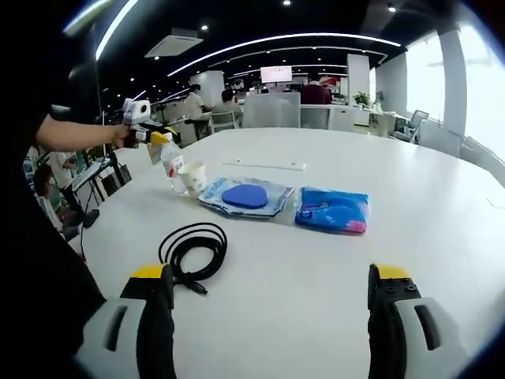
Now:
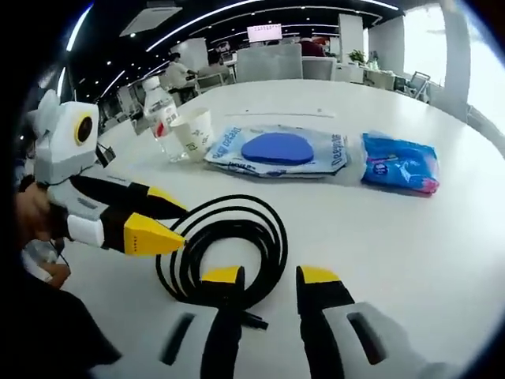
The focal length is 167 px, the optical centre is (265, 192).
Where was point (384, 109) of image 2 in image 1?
[358, 157]
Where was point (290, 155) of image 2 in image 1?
[250, 202]
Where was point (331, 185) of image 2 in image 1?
[272, 224]
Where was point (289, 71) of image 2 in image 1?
[289, 118]
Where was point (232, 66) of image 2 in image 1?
[243, 105]
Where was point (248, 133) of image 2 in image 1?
[231, 182]
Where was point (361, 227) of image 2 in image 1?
[280, 251]
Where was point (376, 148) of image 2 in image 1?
[310, 198]
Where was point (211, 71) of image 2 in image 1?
[224, 108]
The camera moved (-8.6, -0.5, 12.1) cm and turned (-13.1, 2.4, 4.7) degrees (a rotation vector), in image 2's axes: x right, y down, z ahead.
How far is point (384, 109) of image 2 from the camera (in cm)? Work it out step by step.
Same point in image 1: (358, 157)
Lens distortion: too large to triangulate
Depth ≈ 40.5 cm
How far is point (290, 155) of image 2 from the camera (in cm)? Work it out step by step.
Same point in image 1: (250, 202)
Lens distortion: small
With the camera's turn undone = (250, 202) rotated by (13.1, -2.4, -4.7) degrees = (242, 165)
Shift in x = 242 - 290 = -48 px
Pixels from centre = 242 - 265 = -23 px
Depth = (focal length · move right - pixels from centre · move ahead) / shift = (167 · (-8.6) - (-23) · 12.1) / (-48) = (-1436.2 - (-278.3)) / (-48) = -1157.9 / (-48) = 24.1 cm
